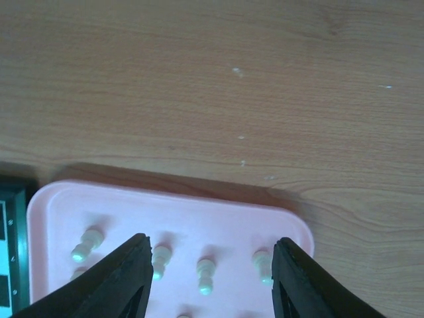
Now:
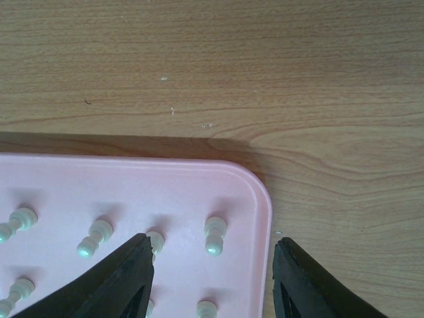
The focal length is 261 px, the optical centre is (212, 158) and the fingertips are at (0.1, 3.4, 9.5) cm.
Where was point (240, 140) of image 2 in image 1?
[293, 192]
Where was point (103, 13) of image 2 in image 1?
[201, 81]
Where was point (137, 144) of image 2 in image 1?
[207, 186]
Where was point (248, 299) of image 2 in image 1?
out of view
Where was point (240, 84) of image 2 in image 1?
[300, 149]
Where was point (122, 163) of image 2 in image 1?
[190, 201]
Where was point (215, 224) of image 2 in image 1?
[264, 258]
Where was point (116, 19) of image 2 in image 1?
[211, 87]
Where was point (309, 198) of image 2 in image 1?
[339, 242]
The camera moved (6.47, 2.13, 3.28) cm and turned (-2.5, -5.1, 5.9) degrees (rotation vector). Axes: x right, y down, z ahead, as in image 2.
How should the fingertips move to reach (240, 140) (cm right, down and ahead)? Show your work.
Match in image 1: (293, 192)
Lens distortion: small
Corrected for the turn = (293, 192) rotated by (2.5, 5.1, -5.9) degrees = (321, 171)
Shift in x = 321 - 240 = 81 px
Pixels from centre = 321 - 212 = 109 px
Depth = (focal length * move right - pixels from centre * move ahead) / shift = (261 * 6.47 - 109 * 3.28) / 81 = (1688.67 - 357.52) / 81 = 1331.15 / 81 = 16.4 cm
Right of the camera = (x - centre x) * depth / focal length = (240 - 212) * 16.4 / 261 = 1.8 cm
Down from the camera = (y - centre y) * depth / focal length = (140 - 158) * 16.4 / 261 = -1.1 cm
From the fingertips = (right, down, depth) - fingertips = (1.8, -1.1, 16.4) - (0.1, 3.4, 9.5) = (1.7, -4.5, 6.9) cm
Between the fingers? no
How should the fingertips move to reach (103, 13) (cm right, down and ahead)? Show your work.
Match in image 1: (201, 81)
Lens distortion: small
Corrected for the turn = (201, 81) rotated by (2.5, 5.1, -5.9) degrees = (216, 69)
Shift in x = 216 - 103 = 113 px
Pixels from centre = 216 - 212 = 4 px
Depth = (focal length * move right - pixels from centre * move ahead) / shift = (261 * 6.47 - 4 * 3.28) / 113 = (1688.67 - 13.12) / 113 = 1675.55 / 113 = 14.8 cm
Right of the camera = (x - centre x) * depth / focal length = (103 - 212) * 14.8 / 261 = -6.2 cm
Down from the camera = (y - centre y) * depth / focal length = (13 - 158) * 14.8 / 261 = -8.2 cm
From the fingertips = (right, down, depth) - fingertips = (-6.2, -8.2, 14.8) - (0.1, 3.4, 9.5) = (-6.3, -11.6, 5.3) cm
Between the fingers? no
